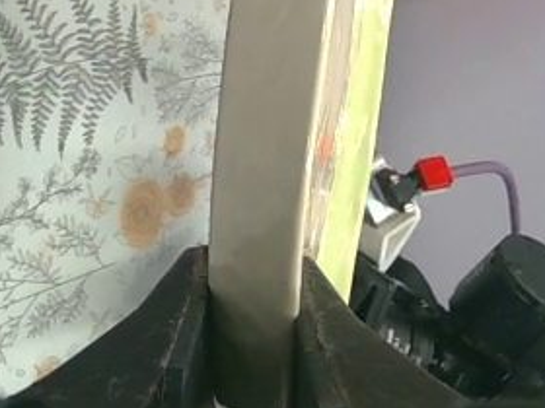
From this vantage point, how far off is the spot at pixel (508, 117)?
approximately 77.8 centimetres
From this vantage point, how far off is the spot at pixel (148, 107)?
approximately 48.8 centimetres
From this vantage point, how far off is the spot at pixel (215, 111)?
approximately 55.1 centimetres
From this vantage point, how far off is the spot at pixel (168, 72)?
approximately 50.1 centimetres
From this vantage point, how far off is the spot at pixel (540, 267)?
approximately 44.2 centimetres
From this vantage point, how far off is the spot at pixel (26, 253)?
approximately 41.2 centimetres
